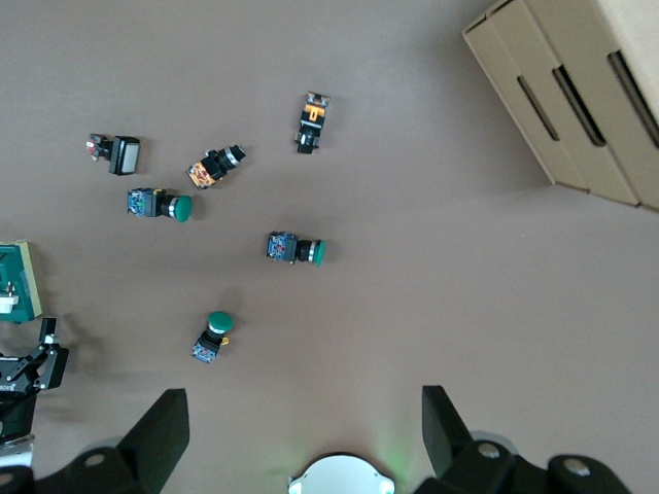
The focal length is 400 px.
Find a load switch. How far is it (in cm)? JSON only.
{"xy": [20, 280], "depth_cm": 57.7}
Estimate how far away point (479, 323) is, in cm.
61.9
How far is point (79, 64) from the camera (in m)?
0.512
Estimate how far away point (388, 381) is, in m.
0.653
